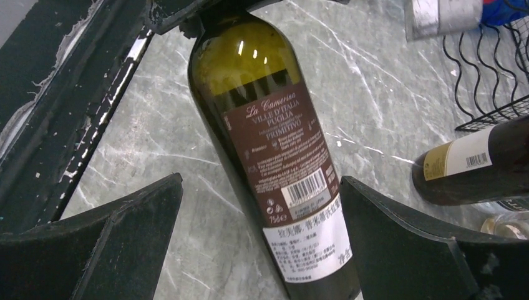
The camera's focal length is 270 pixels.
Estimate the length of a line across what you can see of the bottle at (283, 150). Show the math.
Physical size ≈ 6.7 cm
Edges: (226, 171), (323, 137)
Apparent size = √((323 - 226)² + (171 - 137)²) = 103 px
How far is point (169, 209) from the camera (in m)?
0.133
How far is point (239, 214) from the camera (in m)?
0.284
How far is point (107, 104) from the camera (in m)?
0.284
